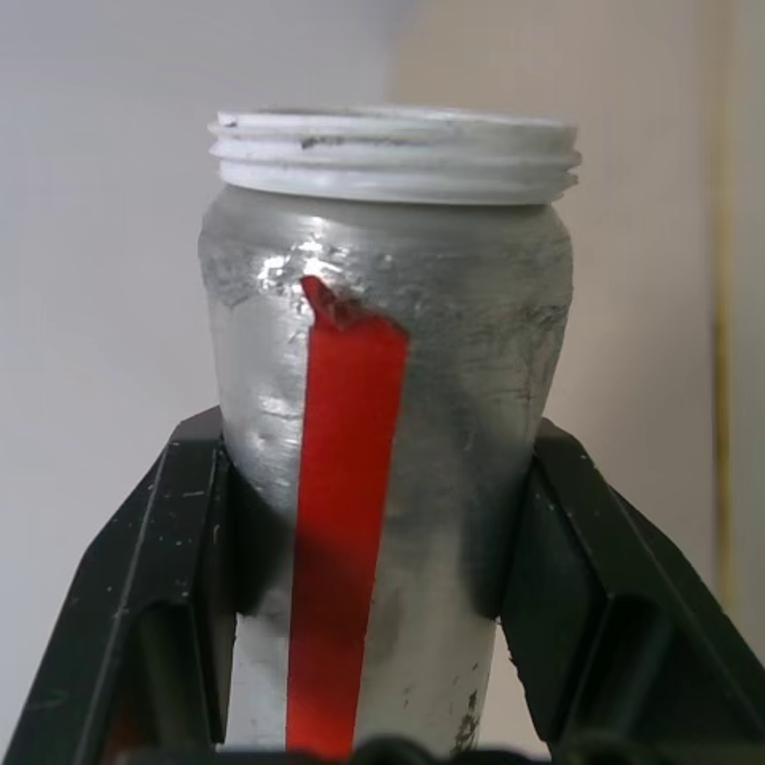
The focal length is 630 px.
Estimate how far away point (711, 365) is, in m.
0.199
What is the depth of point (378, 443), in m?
0.064
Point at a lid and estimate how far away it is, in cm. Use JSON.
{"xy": [426, 155], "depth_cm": 5.7}
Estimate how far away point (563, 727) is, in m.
0.068
